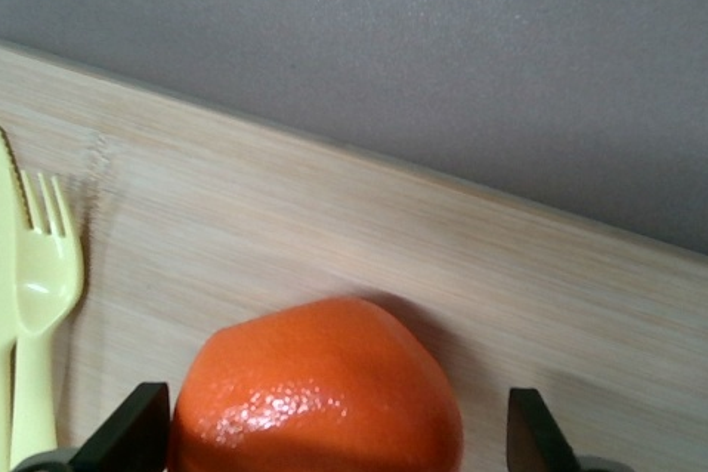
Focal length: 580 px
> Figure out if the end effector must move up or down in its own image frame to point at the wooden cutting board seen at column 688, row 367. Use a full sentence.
To point straight at the wooden cutting board, the robot's hand shifts in its camera picture up.
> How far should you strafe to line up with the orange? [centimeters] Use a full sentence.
The left/right displacement of the orange relative to the tool tip is 0.3 centimetres left.
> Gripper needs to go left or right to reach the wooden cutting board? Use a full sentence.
Relative to the end effector, the wooden cutting board falls on the right.
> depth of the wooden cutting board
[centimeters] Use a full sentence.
Along the camera's viewing axis, the wooden cutting board is 16.0 centimetres out.
